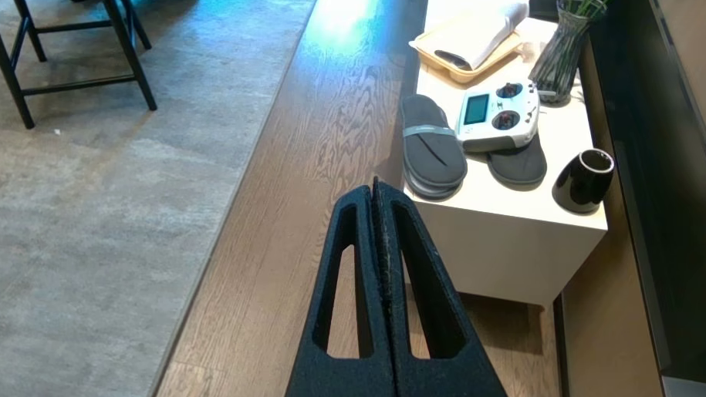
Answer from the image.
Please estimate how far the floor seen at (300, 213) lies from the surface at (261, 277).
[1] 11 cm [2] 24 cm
2
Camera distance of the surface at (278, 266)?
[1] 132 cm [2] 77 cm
1
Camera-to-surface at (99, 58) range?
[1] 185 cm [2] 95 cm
1
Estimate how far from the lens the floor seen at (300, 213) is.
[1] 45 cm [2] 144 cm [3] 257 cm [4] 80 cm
2
